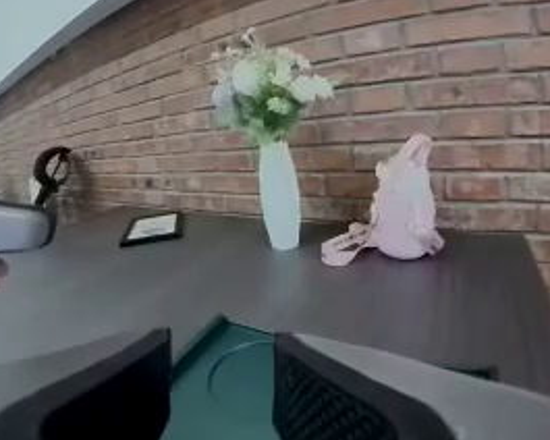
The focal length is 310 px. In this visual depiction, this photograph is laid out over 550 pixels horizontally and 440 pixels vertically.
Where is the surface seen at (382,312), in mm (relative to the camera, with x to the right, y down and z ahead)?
(142, 121, 406)

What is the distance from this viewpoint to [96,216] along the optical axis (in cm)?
97.6

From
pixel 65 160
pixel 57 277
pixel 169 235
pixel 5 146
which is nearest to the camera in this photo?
pixel 57 277

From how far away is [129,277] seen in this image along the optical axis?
1.830ft

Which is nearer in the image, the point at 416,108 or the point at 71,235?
the point at 416,108

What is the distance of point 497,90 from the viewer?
482 mm

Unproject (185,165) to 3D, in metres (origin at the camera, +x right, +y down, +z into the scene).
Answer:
(-0.259, -0.159, 0.877)

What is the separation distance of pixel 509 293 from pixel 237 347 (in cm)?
37.3

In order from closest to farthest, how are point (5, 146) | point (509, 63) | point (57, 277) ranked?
point (509, 63) → point (57, 277) → point (5, 146)

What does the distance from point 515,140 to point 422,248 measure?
0.266m

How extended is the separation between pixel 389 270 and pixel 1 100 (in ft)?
7.708

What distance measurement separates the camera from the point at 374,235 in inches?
21.52

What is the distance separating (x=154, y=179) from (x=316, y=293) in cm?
71.3

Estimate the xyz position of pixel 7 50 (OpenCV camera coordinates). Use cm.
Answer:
(-122.9, -77.1, 100.7)

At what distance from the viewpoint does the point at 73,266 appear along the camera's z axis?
1.999ft

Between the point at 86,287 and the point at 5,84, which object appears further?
the point at 5,84

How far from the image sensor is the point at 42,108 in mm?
1217

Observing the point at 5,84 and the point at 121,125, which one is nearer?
the point at 121,125

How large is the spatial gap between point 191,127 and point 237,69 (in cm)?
41.7

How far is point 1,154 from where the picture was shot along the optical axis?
5.716ft

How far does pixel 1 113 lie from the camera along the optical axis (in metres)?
1.542

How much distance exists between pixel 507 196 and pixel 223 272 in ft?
1.778

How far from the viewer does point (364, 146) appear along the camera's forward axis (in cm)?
63.2
